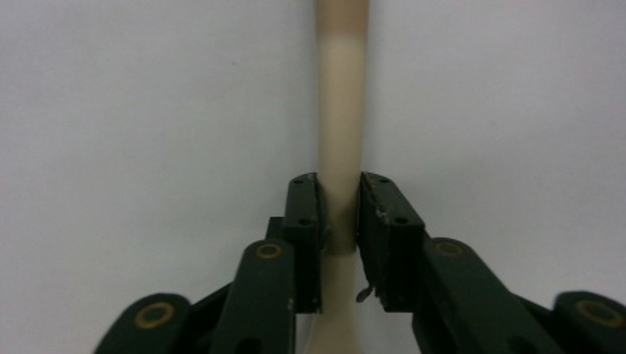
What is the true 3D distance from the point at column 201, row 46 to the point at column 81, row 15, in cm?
Approx. 4.3 cm.

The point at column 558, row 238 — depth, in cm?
Approx. 12.5 cm.

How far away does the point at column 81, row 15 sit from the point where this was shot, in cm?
Approx. 11.3 cm.

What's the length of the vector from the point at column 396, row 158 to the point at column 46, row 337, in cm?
Approx. 15.1 cm.

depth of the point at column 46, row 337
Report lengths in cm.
Approx. 12.3 cm.

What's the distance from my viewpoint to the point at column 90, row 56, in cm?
Approx. 11.4 cm.

